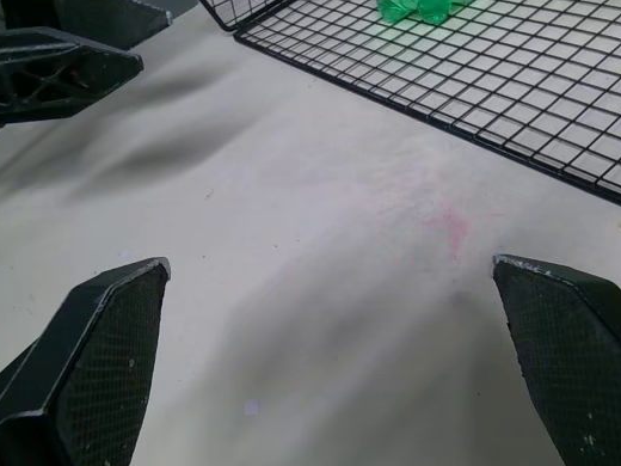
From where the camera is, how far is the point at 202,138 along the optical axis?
245 millimetres

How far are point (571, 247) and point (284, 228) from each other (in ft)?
0.323

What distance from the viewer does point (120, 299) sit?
0.246 ft

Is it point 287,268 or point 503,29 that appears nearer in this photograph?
point 287,268

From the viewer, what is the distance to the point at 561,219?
15.5 cm

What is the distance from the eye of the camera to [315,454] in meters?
0.125

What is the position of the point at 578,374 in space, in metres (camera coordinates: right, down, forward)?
(0.042, 0.022, 0.073)

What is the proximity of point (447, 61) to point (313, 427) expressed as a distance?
0.186 meters

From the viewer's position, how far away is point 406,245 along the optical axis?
0.165 metres

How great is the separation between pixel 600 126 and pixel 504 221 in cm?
5.9

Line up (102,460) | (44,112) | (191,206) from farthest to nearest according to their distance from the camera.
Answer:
(191,206) → (44,112) → (102,460)

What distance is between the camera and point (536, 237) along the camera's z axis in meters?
0.153

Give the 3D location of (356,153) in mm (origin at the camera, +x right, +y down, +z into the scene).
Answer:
(20, -34, 206)

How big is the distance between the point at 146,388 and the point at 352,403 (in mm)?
66

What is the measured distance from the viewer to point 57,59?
0.464 ft

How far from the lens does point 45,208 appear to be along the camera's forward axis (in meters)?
0.236

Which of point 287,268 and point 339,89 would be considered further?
point 339,89

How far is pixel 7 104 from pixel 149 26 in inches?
3.52

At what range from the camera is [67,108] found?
0.508 ft

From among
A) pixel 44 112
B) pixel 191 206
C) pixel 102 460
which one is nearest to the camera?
pixel 102 460

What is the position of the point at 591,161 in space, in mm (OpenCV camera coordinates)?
(99, -25, 168)

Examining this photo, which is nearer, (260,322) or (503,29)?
(260,322)

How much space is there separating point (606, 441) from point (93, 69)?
16.2 cm
